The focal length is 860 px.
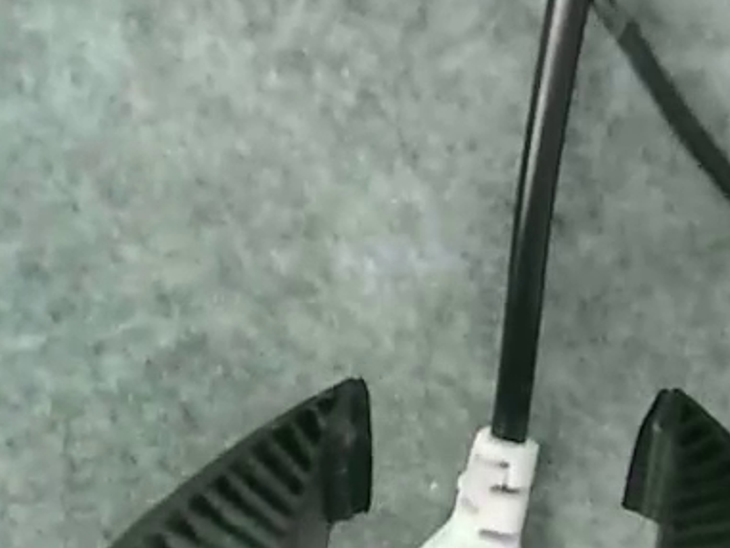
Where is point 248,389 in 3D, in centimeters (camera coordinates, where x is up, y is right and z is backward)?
(-1.9, -1.9, -14.6)

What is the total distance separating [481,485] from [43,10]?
0.330 feet

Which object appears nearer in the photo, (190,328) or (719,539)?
(719,539)

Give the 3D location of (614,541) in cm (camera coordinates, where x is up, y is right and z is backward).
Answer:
(-4.3, 4.0, -13.5)

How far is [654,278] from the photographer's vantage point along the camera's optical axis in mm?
125

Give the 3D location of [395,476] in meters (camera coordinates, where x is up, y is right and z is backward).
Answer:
(-0.033, 0.005, -0.142)

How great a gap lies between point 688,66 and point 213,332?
85 millimetres

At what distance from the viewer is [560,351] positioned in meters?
0.13

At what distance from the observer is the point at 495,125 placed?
5.00 inches

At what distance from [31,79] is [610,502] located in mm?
114

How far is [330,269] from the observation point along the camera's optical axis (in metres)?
0.14

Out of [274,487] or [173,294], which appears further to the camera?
[173,294]

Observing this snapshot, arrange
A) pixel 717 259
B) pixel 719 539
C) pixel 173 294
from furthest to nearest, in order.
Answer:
pixel 173 294 → pixel 717 259 → pixel 719 539

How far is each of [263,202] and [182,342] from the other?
0.092 feet

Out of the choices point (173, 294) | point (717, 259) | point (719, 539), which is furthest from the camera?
point (173, 294)

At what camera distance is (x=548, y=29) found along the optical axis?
0.11m

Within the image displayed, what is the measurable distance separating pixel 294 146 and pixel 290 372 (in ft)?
0.12

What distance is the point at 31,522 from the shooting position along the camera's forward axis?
0.16 m

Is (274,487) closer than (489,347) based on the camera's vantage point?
Yes

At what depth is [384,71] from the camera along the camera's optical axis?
13.0 centimetres

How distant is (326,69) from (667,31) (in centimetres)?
5.0

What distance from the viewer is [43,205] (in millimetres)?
148

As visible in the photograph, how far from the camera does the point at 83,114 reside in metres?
0.14
